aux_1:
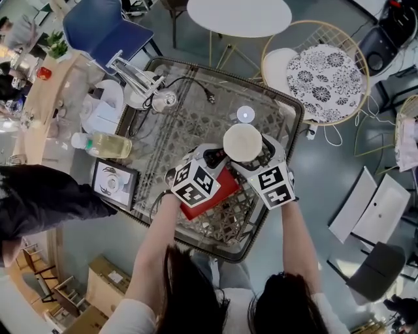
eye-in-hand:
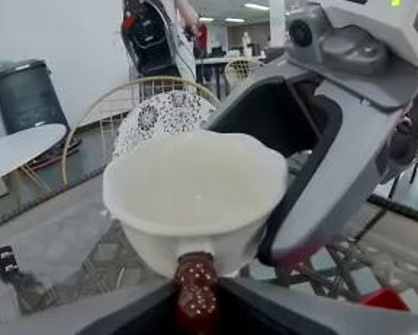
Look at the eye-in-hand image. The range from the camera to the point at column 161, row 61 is 48.7 inches.
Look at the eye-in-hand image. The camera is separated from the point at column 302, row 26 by 4.3 inches.
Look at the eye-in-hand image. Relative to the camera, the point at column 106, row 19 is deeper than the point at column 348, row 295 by 92.0 inches.
